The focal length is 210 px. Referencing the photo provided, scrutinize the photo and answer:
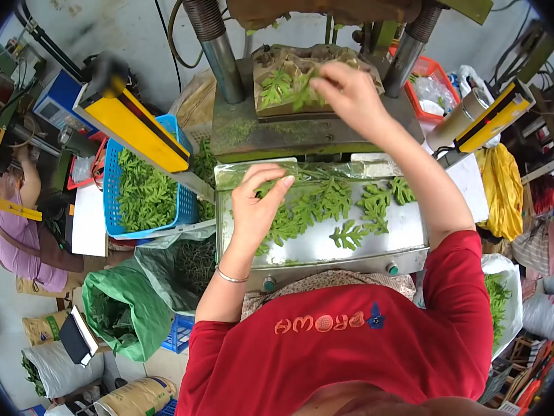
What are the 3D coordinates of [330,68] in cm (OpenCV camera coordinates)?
(6.3, -16.3, 20.5)

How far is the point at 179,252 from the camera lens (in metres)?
0.862

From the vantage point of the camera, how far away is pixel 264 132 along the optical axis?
0.407m

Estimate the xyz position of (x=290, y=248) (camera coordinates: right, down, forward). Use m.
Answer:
(0.058, 0.166, 0.872)

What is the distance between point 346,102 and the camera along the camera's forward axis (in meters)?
0.218

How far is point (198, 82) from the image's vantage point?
0.783 meters

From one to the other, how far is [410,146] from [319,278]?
0.301m

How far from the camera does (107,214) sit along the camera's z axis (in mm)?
514

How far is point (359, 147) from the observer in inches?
16.29

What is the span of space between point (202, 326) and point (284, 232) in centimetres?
25.4

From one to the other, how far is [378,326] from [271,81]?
0.437m

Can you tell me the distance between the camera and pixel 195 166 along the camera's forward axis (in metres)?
0.768

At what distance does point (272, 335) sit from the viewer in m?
0.236

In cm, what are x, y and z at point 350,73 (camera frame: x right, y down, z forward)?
(8.3, -15.1, 19.4)

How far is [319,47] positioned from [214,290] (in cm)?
53.8

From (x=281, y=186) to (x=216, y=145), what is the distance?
0.690 ft

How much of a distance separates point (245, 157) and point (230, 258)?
0.221 meters

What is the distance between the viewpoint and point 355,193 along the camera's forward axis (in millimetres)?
481
